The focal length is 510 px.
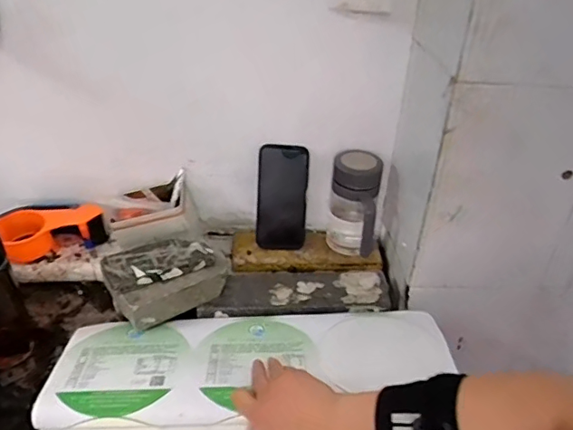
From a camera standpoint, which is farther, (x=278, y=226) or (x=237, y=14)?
(x=278, y=226)

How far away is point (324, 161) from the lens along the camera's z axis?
2.656 feet

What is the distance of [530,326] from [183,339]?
0.52 m

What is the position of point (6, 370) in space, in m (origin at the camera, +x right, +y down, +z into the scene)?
(-0.362, 0.203, 0.674)

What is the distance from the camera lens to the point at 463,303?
74.4cm

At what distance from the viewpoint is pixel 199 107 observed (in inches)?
31.35

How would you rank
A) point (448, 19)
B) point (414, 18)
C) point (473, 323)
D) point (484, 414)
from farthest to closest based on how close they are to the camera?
point (473, 323) → point (414, 18) → point (448, 19) → point (484, 414)

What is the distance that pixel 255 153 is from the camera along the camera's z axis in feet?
2.67

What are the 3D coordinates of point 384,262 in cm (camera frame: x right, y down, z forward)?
(16.3, 7.9, 83.8)

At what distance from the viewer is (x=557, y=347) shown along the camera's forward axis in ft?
2.53

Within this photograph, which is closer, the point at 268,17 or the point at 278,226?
the point at 268,17

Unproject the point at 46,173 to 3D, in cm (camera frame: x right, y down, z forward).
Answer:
(-36.5, -6.2, 80.5)

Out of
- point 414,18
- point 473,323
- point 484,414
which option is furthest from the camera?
point 473,323

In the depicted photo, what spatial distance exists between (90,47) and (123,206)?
0.23m

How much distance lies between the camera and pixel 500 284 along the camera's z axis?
74.1 centimetres

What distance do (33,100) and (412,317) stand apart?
0.62m

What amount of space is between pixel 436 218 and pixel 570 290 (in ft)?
0.88

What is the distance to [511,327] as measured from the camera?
762 millimetres

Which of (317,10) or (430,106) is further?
(317,10)

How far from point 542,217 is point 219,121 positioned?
49.5 centimetres

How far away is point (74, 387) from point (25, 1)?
1.641ft

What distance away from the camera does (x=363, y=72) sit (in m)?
0.71

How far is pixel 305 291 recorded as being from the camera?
734 millimetres
